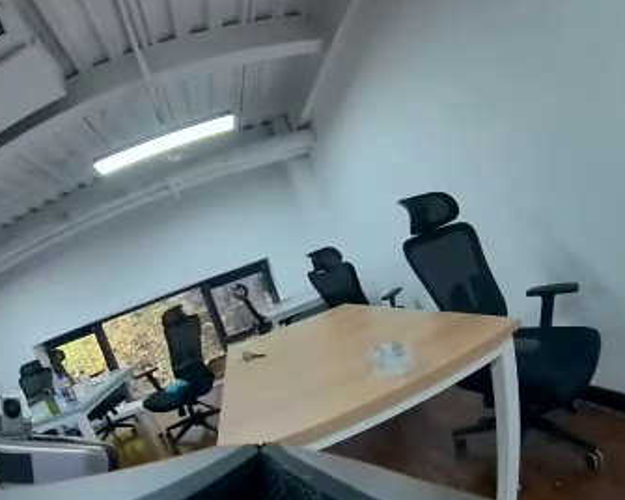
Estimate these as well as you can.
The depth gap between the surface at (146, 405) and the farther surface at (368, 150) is 0.61 metres.
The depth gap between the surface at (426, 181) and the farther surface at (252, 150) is 1.12 metres.
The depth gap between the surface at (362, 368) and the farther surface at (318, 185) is 2.82 metres.
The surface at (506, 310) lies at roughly 1.24 metres from the camera.
